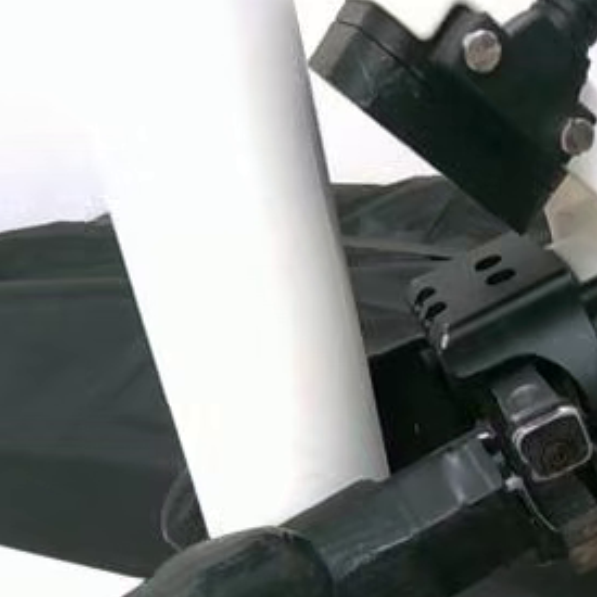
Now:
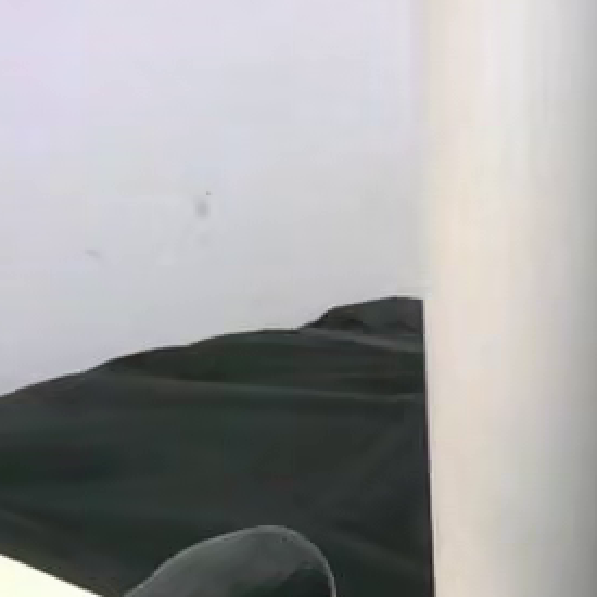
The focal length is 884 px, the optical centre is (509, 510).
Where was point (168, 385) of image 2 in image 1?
out of view
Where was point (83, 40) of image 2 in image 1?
out of view
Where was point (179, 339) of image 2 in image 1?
out of view
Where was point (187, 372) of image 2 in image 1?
out of view
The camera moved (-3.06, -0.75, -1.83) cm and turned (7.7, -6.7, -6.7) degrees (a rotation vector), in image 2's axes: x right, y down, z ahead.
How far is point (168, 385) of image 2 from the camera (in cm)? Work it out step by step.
In image 1: out of view, so can't triangulate
Depth by eye ≈ 51.7 cm
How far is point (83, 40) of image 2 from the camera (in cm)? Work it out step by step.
In image 1: out of view, so can't triangulate
Depth by eye ≈ 51.0 cm
